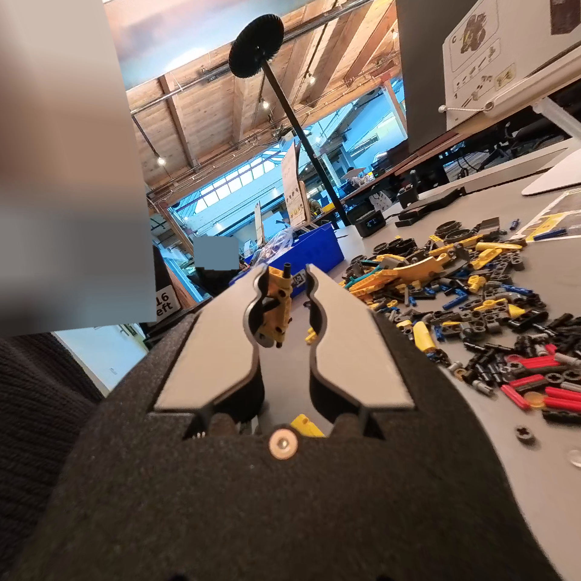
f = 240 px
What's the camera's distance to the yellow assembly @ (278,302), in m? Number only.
0.162

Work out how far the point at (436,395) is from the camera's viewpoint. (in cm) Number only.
6.6

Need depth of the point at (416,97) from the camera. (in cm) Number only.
43.7

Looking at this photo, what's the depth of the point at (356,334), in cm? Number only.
8.6

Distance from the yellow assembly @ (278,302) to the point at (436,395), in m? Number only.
0.109

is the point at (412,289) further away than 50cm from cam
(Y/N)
N

